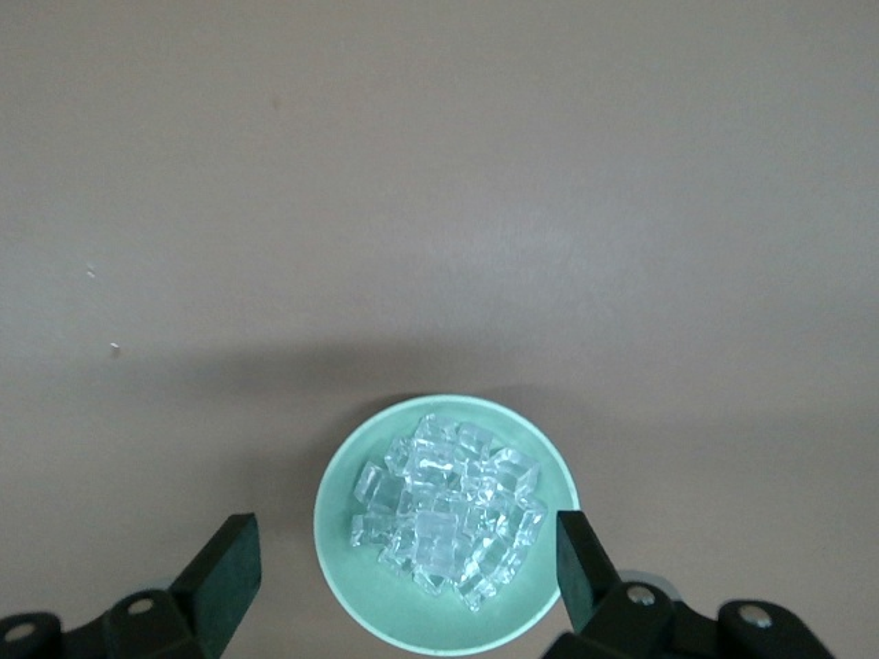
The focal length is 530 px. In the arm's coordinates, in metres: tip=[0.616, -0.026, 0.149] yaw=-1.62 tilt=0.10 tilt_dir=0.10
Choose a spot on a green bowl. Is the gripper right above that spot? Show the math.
Green bowl: pixel (416, 621)
Spot straight below the gripper: (424, 437)
Gap right in the picture ~ -0.005 m
Gap up in the picture ~ -0.099 m
Picture right, in the arm's axes = (cos(yaw), sin(yaw)) = (cos(-1.62), sin(-1.62)) = (-0.049, -0.999)
Picture up, in the arm's axes = (-sin(yaw), cos(yaw)) = (0.999, -0.049)
Move = gap right * picture right + gap up * picture up = -0.005 * (-0.049, -0.999) + (-0.099) * (0.999, -0.049) = (-0.099, 0.010) m
New position = tip + move = (0.616, -0.026) + (-0.099, 0.010) = (0.517, -0.016) m
Length of the move = sqrt((-0.099)**2 + 0.010**2) = 0.100 m
Lined up (within 0.02 m)? 0.100 >= 0.02, so no
